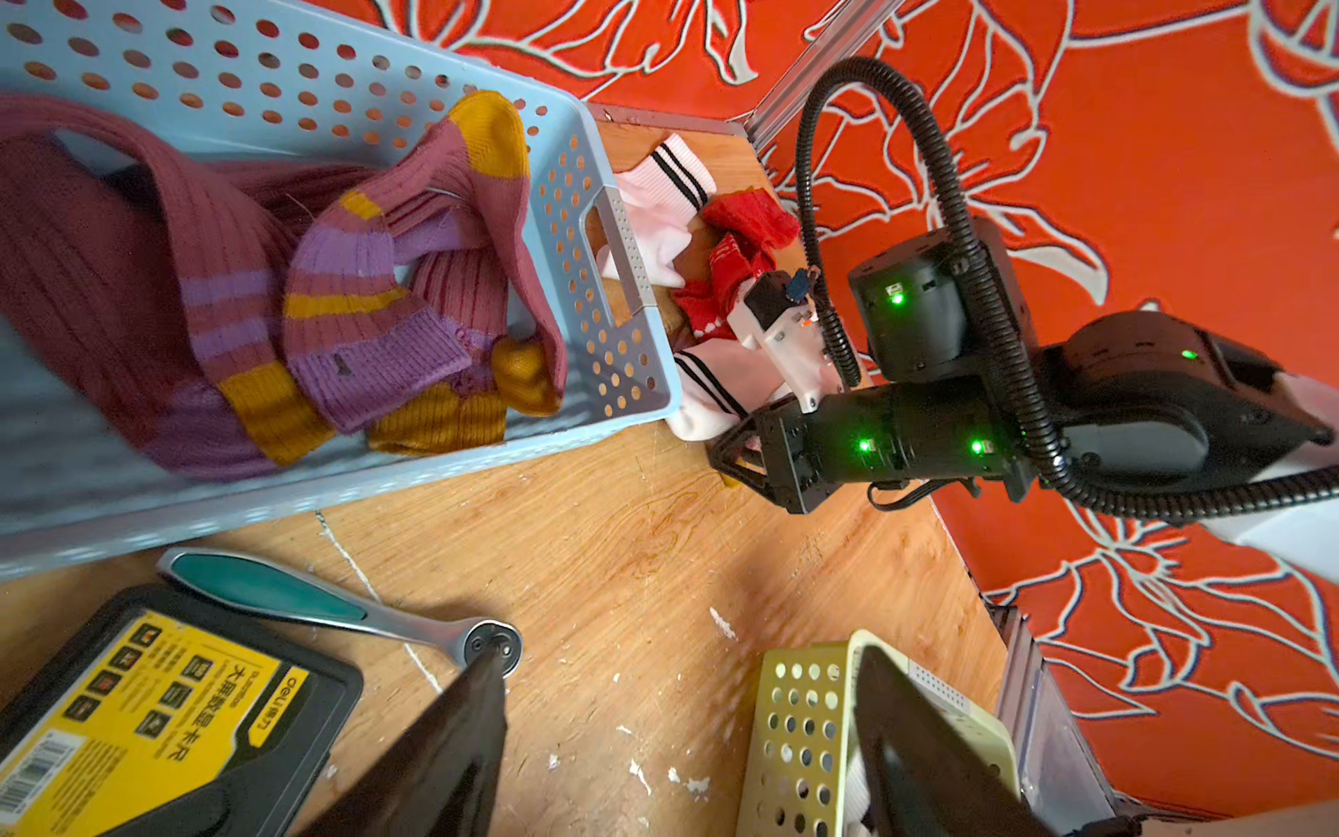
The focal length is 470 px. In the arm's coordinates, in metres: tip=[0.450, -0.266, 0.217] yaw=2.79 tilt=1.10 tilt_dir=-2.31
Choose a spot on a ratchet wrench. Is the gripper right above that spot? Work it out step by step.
Ratchet wrench: at (326, 602)
Where the gripper would land: (446, 675)
Error right in the picture ≈ -0.059 m
Error up in the picture ≈ 0.026 m
Picture right, in the arm's axes = (cos(yaw), sin(yaw)) = (cos(2.79), sin(2.79)) = (-0.939, 0.344)
Picture up, in the arm's axes = (-sin(yaw), cos(yaw)) = (-0.344, -0.939)
Move = error right · picture right + error up · picture up = -0.059 · (-0.939, 0.344) + 0.026 · (-0.344, -0.939) = (0.046, -0.045) m
New position = tip + move = (0.450, -0.266) + (0.046, -0.045) = (0.496, -0.311) m
Distance to move = √(0.046² + (-0.045)²) = 0.064 m
Lined up (within 0.02 m)? 0.064 ≥ 0.02, so no
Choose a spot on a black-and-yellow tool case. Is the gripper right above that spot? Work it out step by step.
Black-and-yellow tool case: at (166, 696)
Where the gripper would land: (446, 675)
Error right in the picture ≈ -0.096 m
Error up in the picture ≈ -0.006 m
Picture right, in the arm's axes = (cos(yaw), sin(yaw)) = (cos(2.79), sin(2.79)) = (-0.939, 0.344)
Picture up, in the arm's axes = (-sin(yaw), cos(yaw)) = (-0.344, -0.939)
Move = error right · picture right + error up · picture up = -0.096 · (-0.939, 0.344) + (-0.006) · (-0.344, -0.939) = (0.092, -0.027) m
New position = tip + move = (0.450, -0.266) + (0.092, -0.027) = (0.542, -0.293) m
Distance to move = √(0.092² + (-0.027)²) = 0.096 m
Lined up (within 0.02 m)? 0.096 ≥ 0.02, so no
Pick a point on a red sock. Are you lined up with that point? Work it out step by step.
Red sock: at (747, 232)
Where the gripper would land: (446, 675)
Error right in the picture ≈ 0.185 m
Error up in the picture ≈ 0.360 m
Picture right, in the arm's axes = (cos(yaw), sin(yaw)) = (cos(2.79), sin(2.79)) = (-0.939, 0.344)
Picture up, in the arm's axes = (-sin(yaw), cos(yaw)) = (-0.344, -0.939)
Move = error right · picture right + error up · picture up = 0.185 · (-0.939, 0.344) + 0.360 · (-0.344, -0.939) = (-0.298, -0.274) m
New position = tip + move = (0.450, -0.266) + (-0.298, -0.274) = (0.152, -0.540) m
Distance to move = √((-0.298)² + (-0.274)²) = 0.405 m
Lined up (within 0.02 m)? 0.405 ≥ 0.02, so no
